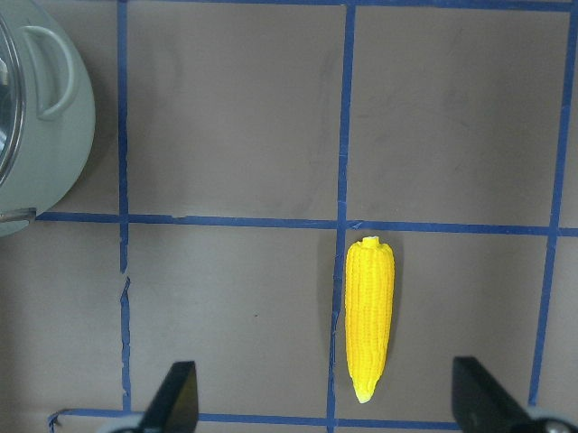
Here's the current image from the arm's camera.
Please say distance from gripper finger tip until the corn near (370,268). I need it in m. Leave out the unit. 0.274
